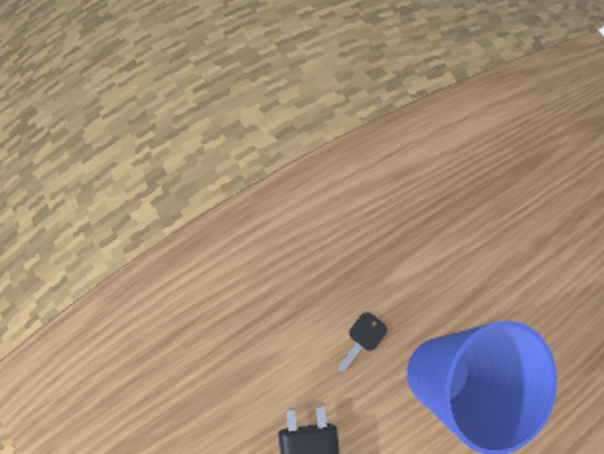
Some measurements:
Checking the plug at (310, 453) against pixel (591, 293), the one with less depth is the plug at (310, 453).
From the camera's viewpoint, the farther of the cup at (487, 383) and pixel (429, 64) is pixel (429, 64).
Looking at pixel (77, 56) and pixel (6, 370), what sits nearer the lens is pixel (6, 370).
